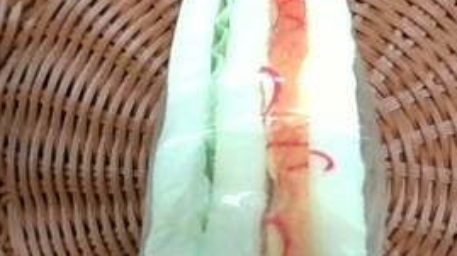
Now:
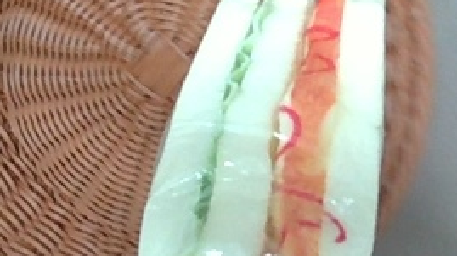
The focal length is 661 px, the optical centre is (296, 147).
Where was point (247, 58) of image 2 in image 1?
moved
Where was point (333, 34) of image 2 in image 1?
moved
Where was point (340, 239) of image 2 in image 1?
moved
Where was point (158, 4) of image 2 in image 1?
hidden
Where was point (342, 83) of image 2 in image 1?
moved
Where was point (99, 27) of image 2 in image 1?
hidden
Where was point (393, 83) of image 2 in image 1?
out of view
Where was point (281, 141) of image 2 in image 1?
moved
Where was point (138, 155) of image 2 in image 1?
out of view
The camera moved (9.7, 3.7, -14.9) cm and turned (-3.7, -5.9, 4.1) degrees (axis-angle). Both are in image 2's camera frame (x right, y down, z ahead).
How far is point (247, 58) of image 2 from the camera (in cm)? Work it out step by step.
Same point in image 1: it moved, so can't triangulate
Estimated depth: about 17.5 cm
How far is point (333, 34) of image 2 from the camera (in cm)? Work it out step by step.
Same point in image 1: it moved, so can't triangulate
Estimated depth: about 18.1 cm
